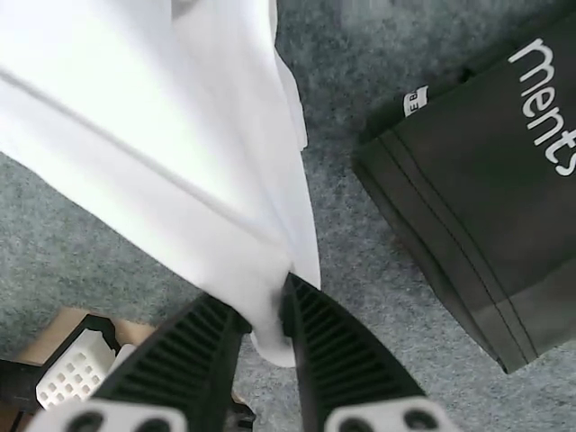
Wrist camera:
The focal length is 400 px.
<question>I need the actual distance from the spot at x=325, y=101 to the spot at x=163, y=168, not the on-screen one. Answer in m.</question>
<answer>About 0.085 m</answer>
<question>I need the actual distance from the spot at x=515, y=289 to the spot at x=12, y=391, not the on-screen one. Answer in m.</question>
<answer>About 0.305 m</answer>
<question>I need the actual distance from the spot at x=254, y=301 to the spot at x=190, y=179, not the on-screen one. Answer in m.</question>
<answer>About 0.043 m</answer>
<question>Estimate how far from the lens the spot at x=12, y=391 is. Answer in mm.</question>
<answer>About 262 mm</answer>
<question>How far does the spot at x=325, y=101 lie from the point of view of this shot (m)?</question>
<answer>About 0.181 m</answer>
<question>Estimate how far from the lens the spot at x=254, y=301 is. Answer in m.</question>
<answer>About 0.122 m</answer>
